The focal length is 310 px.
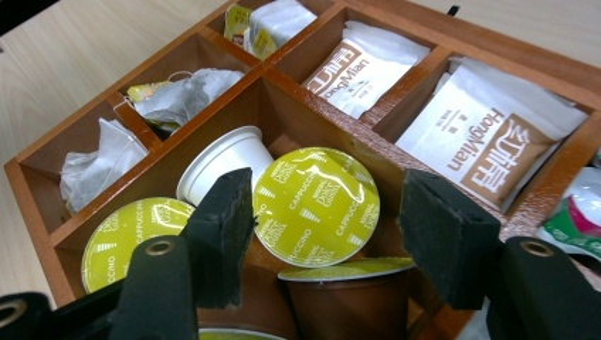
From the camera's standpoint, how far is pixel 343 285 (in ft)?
0.322

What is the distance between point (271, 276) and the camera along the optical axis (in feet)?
0.398

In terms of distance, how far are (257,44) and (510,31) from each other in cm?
16.4

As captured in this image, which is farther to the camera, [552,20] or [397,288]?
[552,20]

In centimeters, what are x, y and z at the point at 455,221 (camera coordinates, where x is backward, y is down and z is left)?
(-6.6, 1.1, -3.4)

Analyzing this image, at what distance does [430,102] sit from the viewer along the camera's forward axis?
0.135 m

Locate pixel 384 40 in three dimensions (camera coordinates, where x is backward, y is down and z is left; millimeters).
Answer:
(-159, -67, -44)

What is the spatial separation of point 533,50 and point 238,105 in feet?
0.439

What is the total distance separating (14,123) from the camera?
257mm

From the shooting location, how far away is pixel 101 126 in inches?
6.23

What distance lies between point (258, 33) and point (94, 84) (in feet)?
0.568

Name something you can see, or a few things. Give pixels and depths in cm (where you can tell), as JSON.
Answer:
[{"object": "coffee capsule", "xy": [315, 206], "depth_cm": 12.6}, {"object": "white capsule", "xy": [223, 166]}]

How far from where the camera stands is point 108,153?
0.538 feet

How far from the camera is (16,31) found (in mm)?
336

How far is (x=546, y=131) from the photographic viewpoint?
4.74 inches

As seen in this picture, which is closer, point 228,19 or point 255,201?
point 255,201

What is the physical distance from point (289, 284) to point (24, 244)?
0.622 ft

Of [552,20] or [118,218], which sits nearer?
[118,218]
